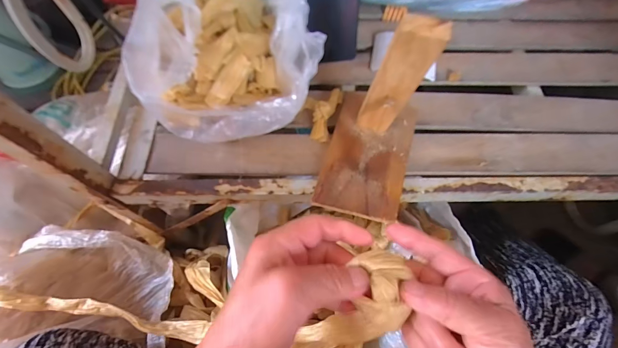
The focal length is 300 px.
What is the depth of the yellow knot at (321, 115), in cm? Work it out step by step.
Edges: (336, 87), (318, 141)
Real size ≈ 7.7 cm
Size in pixels = √((336 − 318)² + (141 − 87)²) = 57 px
Depth = focal length × real size / size in pixels = 300 × 7.7 / 57 = 40.5 cm
